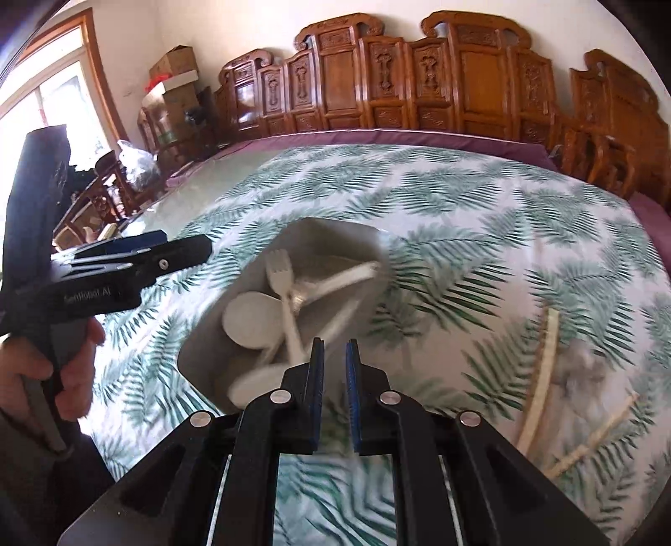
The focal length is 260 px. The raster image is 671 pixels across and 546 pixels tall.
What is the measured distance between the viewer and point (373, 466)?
0.496 ft

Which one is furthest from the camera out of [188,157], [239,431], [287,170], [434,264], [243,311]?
[188,157]

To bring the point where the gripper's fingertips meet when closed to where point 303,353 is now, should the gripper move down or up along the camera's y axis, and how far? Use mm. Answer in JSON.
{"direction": "down", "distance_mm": 23}

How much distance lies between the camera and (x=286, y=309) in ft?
0.789

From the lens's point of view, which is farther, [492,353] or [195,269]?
[195,269]

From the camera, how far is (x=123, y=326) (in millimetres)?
305

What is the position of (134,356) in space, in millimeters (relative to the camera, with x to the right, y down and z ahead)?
(-267, 97, 260)

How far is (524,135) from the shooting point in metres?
0.754

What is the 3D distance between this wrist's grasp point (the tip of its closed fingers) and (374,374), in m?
0.036

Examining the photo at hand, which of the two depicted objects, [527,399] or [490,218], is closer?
[527,399]

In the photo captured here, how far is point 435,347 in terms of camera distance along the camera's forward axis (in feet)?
0.679

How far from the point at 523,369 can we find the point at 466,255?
0.148 m

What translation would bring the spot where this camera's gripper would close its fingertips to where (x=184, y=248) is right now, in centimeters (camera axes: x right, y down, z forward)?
(-8.8, -5.7, 0.1)

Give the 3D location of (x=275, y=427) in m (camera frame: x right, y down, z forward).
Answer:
(-0.018, 0.044, 0.069)

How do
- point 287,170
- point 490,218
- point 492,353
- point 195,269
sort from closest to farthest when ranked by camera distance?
point 492,353 < point 490,218 < point 195,269 < point 287,170

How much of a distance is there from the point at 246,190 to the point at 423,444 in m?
0.572

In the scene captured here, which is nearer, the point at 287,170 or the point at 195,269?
the point at 195,269

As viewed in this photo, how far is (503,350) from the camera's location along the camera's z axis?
187 millimetres

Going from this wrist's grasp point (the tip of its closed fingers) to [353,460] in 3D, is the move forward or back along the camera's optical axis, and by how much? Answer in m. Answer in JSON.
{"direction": "forward", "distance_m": 0.028}

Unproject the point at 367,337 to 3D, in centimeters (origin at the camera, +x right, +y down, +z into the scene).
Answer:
(3.0, 4.9, 22.9)

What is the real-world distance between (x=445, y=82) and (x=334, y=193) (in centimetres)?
96.9

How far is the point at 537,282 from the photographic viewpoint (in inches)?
8.76

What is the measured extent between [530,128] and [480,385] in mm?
1187

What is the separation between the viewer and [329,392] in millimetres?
199

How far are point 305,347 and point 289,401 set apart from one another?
0.515ft

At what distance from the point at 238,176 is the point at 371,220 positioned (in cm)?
45.7

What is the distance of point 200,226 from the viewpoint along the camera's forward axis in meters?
0.458
